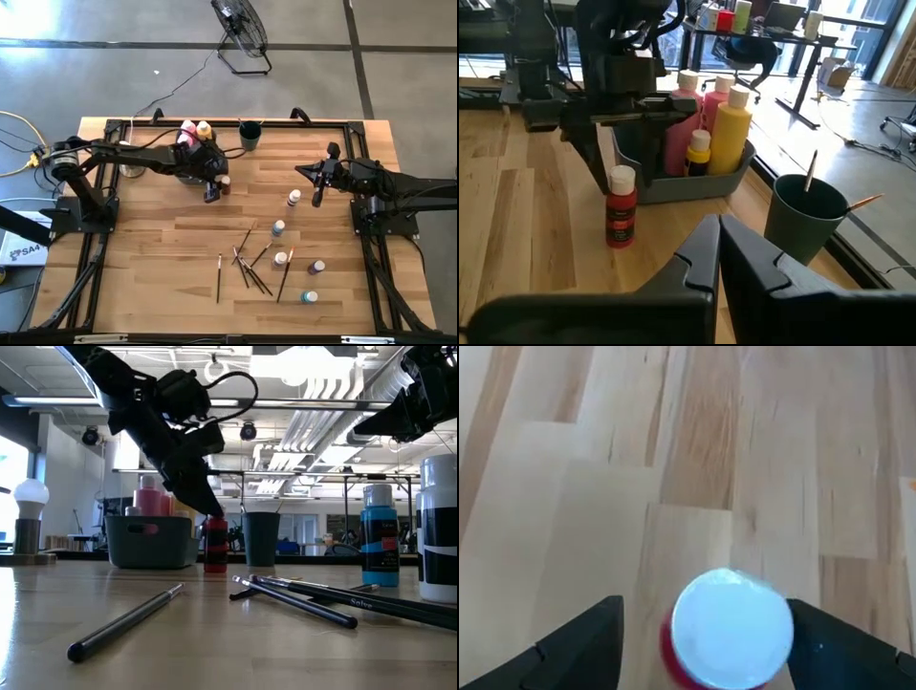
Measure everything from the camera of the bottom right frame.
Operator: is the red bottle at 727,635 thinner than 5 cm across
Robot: yes
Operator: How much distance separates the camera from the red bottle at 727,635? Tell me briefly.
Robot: Roughly 8.7 cm.
